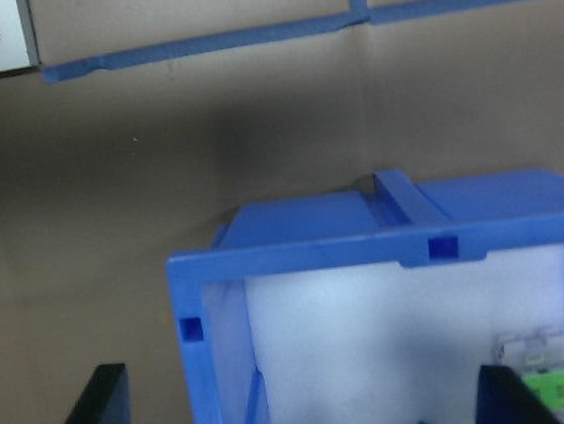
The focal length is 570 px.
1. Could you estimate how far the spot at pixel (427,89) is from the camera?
32.0 cm
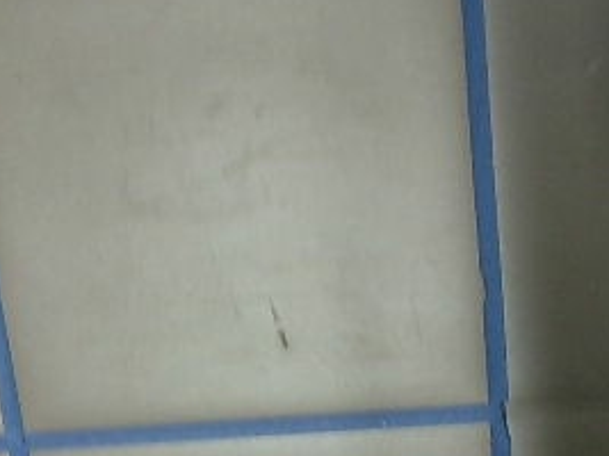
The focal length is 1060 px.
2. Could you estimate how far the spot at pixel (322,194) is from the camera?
48.3 cm
